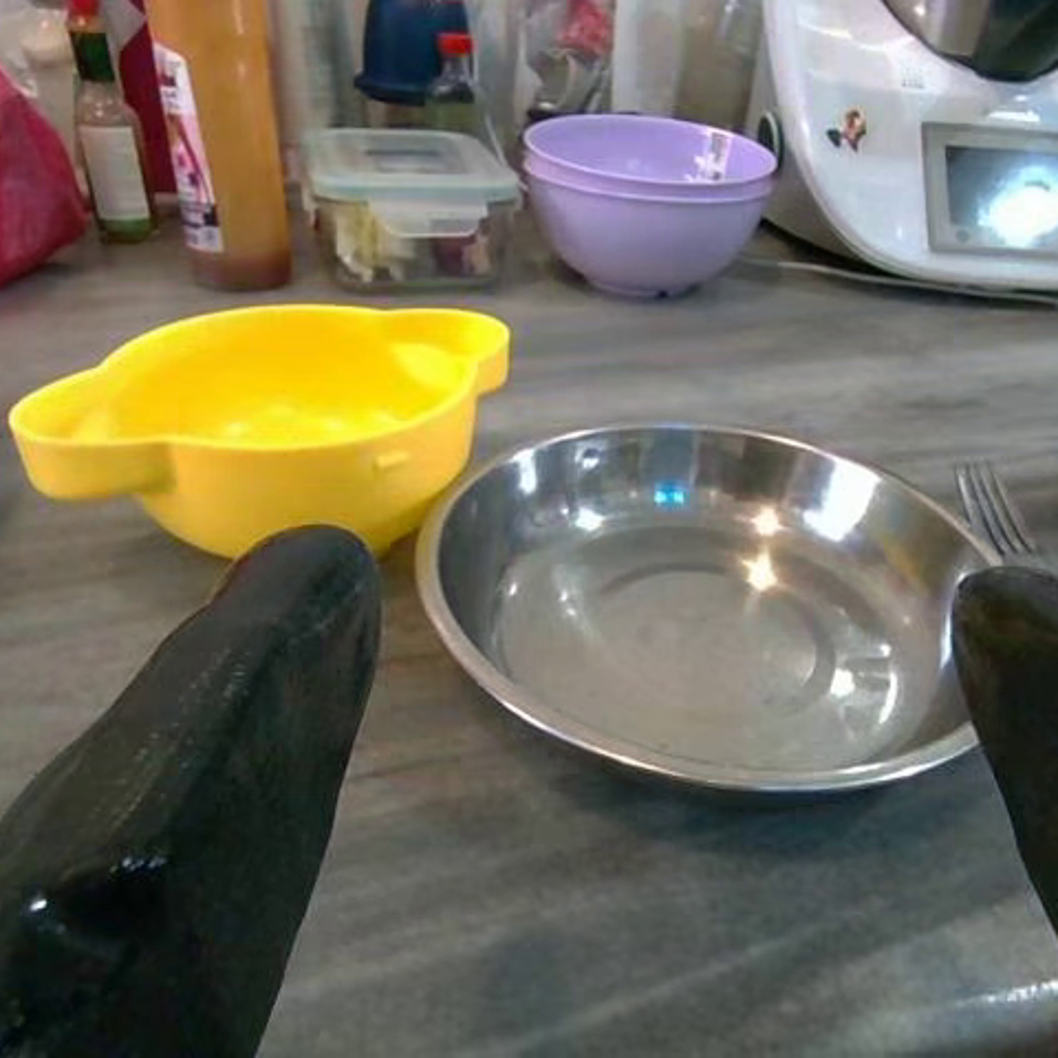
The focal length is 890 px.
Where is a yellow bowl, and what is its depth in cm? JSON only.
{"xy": [252, 424], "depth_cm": 29.2}
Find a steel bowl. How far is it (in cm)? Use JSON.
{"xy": [713, 607], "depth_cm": 26.7}
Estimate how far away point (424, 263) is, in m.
0.476
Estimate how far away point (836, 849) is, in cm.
20.0
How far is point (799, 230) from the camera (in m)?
0.577
